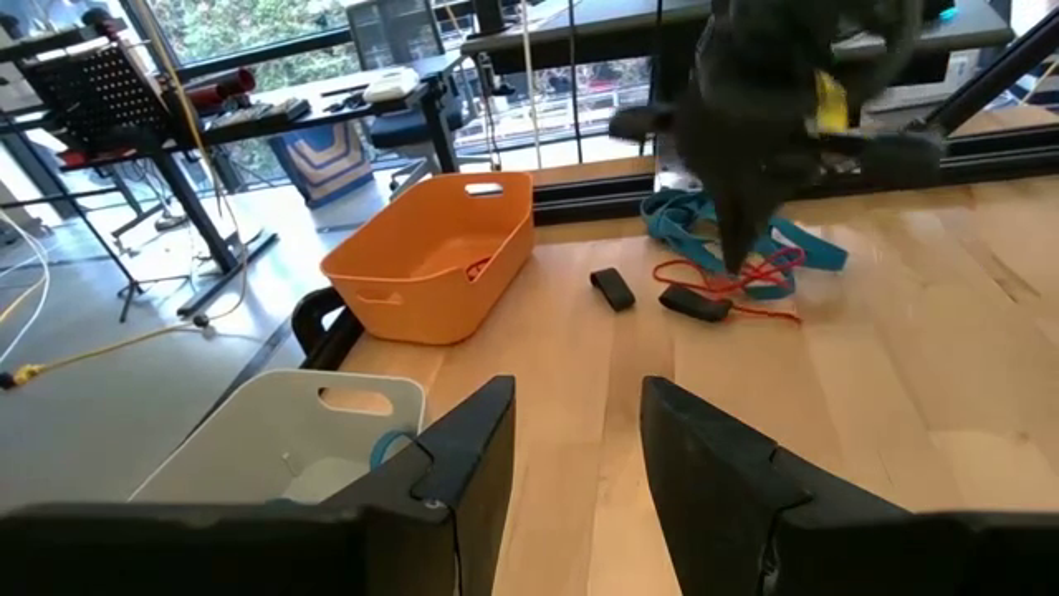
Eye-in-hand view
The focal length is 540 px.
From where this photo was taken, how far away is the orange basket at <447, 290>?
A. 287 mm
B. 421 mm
B
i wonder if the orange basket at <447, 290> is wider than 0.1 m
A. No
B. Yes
B
